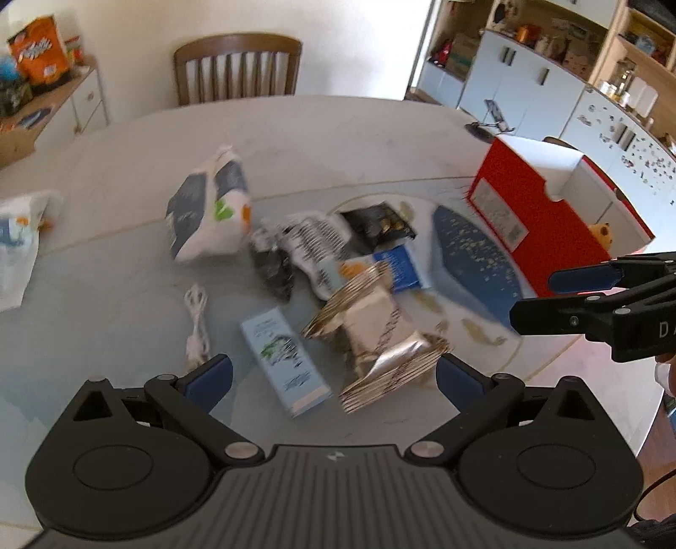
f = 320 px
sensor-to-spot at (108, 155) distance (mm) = 361
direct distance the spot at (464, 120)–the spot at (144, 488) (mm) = 782
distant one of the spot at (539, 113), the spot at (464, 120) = spot at (539, 113)
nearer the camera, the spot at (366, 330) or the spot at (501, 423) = spot at (501, 423)
